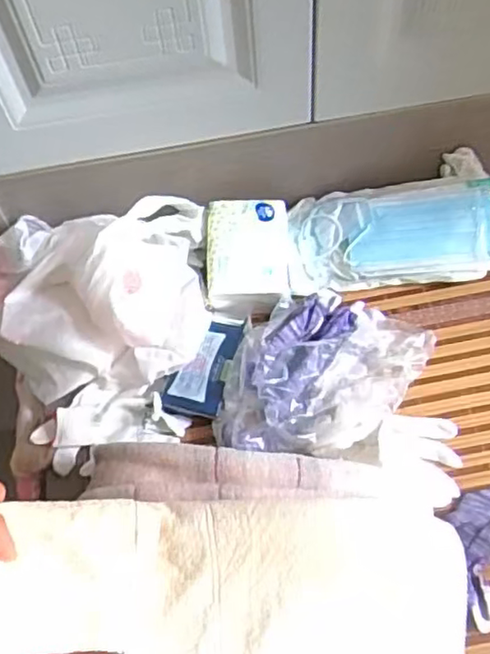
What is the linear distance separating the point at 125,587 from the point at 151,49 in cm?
49.0

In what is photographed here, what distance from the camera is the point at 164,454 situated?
1.981 ft

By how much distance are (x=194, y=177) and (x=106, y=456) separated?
1.137ft

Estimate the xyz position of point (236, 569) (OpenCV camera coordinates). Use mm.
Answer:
(-7, 200, 529)

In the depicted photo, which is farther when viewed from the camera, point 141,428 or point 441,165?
point 441,165

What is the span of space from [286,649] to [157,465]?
0.194m

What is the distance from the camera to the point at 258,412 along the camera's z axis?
0.694m

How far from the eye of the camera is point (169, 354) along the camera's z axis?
2.347ft

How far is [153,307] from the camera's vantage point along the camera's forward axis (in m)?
0.697

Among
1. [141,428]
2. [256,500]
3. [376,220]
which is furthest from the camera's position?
[376,220]

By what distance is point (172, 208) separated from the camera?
762mm

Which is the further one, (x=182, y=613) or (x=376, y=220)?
(x=376, y=220)

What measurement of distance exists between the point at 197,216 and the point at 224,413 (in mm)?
234

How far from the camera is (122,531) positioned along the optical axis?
0.519m

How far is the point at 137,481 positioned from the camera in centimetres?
59.9

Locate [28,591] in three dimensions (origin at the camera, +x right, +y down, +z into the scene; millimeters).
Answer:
(-164, 201, 491)

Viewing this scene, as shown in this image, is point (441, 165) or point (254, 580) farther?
point (441, 165)

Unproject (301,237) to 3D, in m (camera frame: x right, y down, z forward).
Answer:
(0.071, -0.113, 0.816)

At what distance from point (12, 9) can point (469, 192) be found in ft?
1.749

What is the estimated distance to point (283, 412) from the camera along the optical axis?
692mm

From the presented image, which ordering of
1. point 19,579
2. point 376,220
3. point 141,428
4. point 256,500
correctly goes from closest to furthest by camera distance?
point 19,579 < point 256,500 < point 141,428 < point 376,220

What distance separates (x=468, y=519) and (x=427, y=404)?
13.5cm

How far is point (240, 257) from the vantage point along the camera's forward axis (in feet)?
2.494
